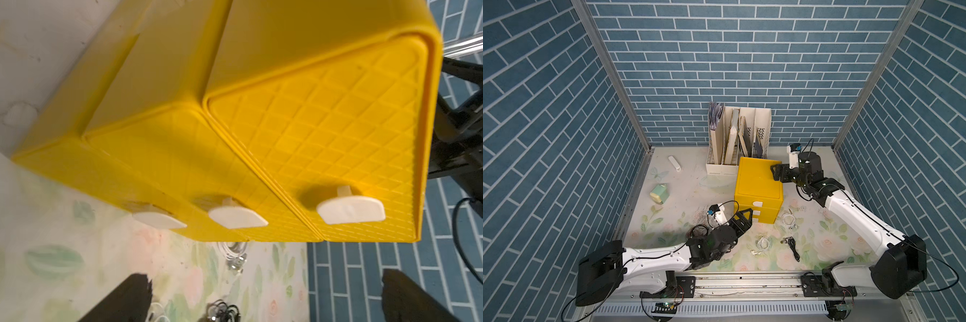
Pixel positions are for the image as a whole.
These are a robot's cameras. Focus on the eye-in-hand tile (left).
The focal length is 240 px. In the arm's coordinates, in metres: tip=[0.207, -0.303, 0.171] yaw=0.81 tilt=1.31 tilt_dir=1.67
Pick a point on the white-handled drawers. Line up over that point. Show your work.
White-handled drawers: at (300, 137)
Going straight down, the gripper lands at: (24, 261)
Error right in the picture ≈ -0.012 m, ignoring height (the point only appears right of the landing spot because of the viewpoint)
Error up in the picture ≈ 0.047 m
Picture right, in the arm's axes = (cos(yaw), sin(yaw)) = (cos(0.81), sin(0.81)) = (0.689, 0.724)
Picture up, in the arm's axes = (-sin(yaw), cos(yaw)) = (-0.724, 0.689)
Move = error right · picture right + error up · picture up = -0.012 · (0.689, 0.724) + 0.047 · (-0.724, 0.689) = (-0.042, 0.024) m
Goal = tip + move = (0.207, -0.303) + (-0.042, 0.024) = (0.165, -0.279) m
Distance to move = √((-0.042)² + 0.024²) = 0.048 m
Lined up before the move (within 0.02 m)? 0.048 ≥ 0.02, so no
